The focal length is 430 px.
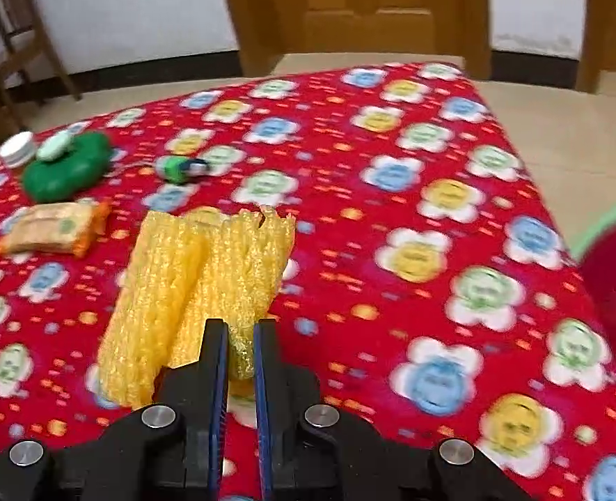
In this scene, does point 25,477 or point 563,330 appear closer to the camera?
point 25,477

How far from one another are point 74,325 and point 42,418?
63 millimetres

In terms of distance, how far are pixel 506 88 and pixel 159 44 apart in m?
1.430

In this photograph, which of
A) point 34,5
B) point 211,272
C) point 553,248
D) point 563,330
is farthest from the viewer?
point 34,5

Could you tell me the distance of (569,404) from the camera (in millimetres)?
158

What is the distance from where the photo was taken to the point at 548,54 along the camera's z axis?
4.054 feet

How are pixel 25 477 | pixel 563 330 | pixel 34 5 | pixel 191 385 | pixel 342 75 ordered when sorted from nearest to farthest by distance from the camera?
pixel 25 477
pixel 191 385
pixel 563 330
pixel 342 75
pixel 34 5

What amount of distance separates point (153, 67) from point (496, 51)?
1451mm

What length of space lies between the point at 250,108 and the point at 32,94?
2287 mm

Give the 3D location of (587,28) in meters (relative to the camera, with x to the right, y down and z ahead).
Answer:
(1.008, -0.720, 1.107)

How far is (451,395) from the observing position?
0.574 feet

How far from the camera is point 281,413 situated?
3.17 inches

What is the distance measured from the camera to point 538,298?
197mm

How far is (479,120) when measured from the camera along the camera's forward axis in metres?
0.306

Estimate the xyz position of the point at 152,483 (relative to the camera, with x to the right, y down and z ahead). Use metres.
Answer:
(-0.025, 0.041, 0.063)

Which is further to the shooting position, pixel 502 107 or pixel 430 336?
pixel 502 107

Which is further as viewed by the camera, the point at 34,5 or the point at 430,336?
the point at 34,5

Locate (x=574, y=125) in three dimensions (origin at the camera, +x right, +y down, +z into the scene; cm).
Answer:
(89.3, -38.0, 117.1)

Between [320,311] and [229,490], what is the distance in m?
0.098

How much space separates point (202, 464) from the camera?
0.227 ft

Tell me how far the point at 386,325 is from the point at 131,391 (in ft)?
0.405

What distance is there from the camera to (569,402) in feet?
0.519

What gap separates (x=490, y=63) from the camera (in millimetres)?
1339
